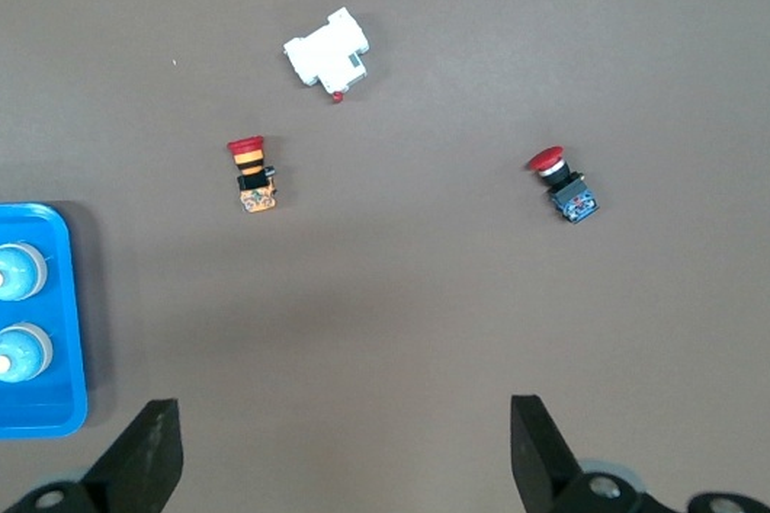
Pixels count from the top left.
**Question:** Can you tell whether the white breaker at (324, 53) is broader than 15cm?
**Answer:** nope

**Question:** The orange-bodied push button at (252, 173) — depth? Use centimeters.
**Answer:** 58.7cm

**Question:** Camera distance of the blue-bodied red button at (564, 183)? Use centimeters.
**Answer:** 58.2cm

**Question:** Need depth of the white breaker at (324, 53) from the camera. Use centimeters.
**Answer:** 56.5cm

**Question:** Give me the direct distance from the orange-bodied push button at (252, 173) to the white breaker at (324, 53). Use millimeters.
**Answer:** 145mm

